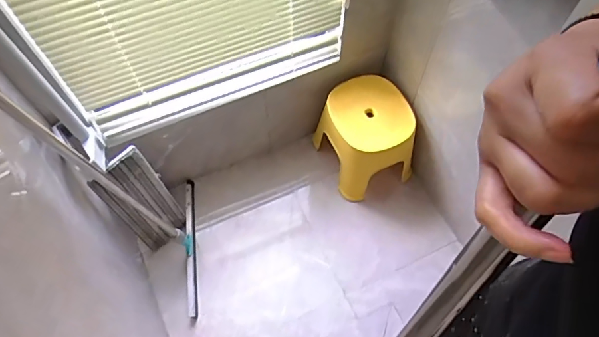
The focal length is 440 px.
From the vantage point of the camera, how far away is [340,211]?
157.2 centimetres

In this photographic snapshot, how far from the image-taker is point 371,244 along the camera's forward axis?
154.6cm

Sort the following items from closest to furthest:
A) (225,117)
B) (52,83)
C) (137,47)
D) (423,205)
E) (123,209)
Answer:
(52,83), (137,47), (123,209), (225,117), (423,205)

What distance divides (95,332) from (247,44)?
0.814 meters

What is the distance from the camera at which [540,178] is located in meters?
0.194

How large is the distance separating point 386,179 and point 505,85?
1403 mm

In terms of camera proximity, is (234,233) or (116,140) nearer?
(116,140)

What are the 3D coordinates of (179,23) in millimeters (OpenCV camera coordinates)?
(-303, -366, 1114)

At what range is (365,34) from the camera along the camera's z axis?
1387 millimetres

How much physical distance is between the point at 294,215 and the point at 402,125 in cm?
50.6

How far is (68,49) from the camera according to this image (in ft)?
3.324

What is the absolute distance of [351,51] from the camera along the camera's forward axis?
4.694 ft

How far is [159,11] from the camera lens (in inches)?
41.90

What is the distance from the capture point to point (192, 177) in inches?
62.14

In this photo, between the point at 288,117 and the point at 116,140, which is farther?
the point at 288,117

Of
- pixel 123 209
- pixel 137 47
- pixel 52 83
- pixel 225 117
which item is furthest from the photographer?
pixel 225 117

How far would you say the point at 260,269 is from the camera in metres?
1.463

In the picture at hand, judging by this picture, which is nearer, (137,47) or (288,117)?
(137,47)

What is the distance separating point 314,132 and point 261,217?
1.247 feet

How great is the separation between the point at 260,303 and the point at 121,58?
0.835 meters

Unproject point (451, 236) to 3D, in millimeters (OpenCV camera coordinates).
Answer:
(528, 235, 1549)

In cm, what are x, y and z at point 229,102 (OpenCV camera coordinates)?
(-22.3, -21.2, 140.8)

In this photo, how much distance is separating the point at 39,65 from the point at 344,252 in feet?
3.464
